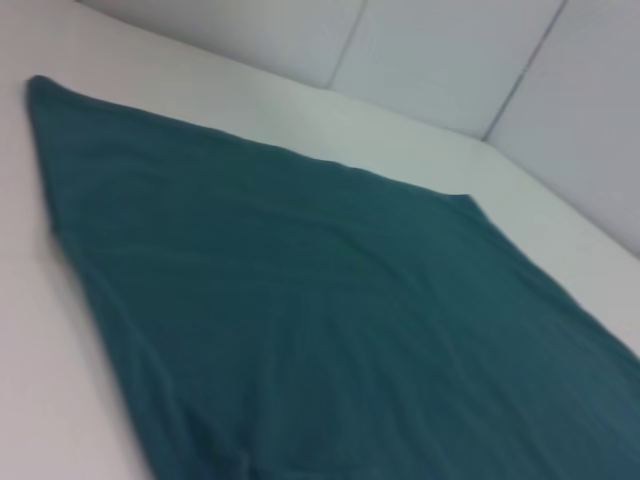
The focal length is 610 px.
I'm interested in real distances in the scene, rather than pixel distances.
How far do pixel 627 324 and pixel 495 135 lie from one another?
24.21 inches

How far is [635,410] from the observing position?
492 millimetres

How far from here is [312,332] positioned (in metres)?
0.395

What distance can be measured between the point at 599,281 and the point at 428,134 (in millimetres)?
413

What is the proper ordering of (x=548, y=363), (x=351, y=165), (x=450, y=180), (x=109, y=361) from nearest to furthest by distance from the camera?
(x=109, y=361), (x=548, y=363), (x=351, y=165), (x=450, y=180)

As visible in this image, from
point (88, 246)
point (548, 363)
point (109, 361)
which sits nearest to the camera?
point (109, 361)

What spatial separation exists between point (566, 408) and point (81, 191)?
37.8 centimetres

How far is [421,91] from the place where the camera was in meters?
1.092

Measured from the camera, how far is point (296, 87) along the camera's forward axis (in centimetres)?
94.0

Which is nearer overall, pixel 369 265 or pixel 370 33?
pixel 369 265

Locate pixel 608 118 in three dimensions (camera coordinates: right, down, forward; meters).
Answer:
(0.489, -0.209, 1.020)

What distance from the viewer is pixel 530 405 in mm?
432

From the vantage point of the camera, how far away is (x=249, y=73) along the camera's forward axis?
88.8cm

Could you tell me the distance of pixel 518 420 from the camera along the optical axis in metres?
0.409

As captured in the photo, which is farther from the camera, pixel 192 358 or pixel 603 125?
pixel 603 125

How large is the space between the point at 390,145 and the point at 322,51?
0.683 feet

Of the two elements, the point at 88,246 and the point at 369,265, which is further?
the point at 369,265

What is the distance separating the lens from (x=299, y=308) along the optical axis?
412 mm

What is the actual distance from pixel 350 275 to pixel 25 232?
0.776 ft

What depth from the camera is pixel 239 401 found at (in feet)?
1.025

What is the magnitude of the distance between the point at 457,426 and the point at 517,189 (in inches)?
27.43

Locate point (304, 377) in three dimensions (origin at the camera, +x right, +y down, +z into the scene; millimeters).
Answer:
(-5, 77, 352)

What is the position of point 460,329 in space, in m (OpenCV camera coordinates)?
(0.117, 0.068, 0.487)
